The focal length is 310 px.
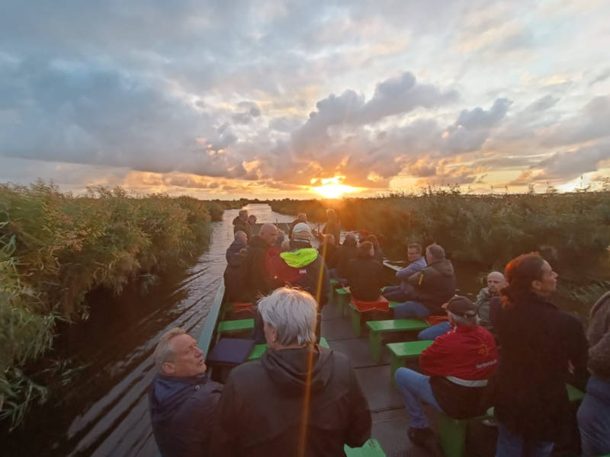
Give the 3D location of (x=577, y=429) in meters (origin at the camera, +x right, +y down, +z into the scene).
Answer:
(1.94, 1.44, 2.19)

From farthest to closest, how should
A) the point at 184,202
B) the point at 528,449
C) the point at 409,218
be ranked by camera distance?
the point at 184,202, the point at 409,218, the point at 528,449

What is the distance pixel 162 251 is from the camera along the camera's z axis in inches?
511

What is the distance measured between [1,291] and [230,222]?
40.9 metres

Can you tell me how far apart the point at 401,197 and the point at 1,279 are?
18.9m

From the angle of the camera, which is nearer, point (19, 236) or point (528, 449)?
point (528, 449)

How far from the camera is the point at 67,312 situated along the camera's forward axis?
23.0ft

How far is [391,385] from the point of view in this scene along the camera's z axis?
3.75 metres

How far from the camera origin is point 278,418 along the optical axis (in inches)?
48.9

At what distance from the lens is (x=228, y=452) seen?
1330 mm

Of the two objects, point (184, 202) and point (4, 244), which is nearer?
point (4, 244)

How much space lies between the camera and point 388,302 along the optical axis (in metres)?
5.29

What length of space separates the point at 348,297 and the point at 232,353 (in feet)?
9.46

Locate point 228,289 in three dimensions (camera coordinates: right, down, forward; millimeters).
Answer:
(-1370, 1083, 5496)

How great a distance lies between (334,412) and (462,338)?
5.05 ft

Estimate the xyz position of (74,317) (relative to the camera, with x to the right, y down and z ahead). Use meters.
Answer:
(-5.71, 2.20, 7.62)

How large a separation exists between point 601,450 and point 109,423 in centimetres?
565

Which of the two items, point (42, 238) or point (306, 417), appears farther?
point (42, 238)

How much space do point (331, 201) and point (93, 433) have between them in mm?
34314

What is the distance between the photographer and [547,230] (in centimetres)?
1059

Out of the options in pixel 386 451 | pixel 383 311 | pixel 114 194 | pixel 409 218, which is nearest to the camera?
pixel 386 451

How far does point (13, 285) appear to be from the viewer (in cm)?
432

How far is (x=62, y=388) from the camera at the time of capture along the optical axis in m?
5.30
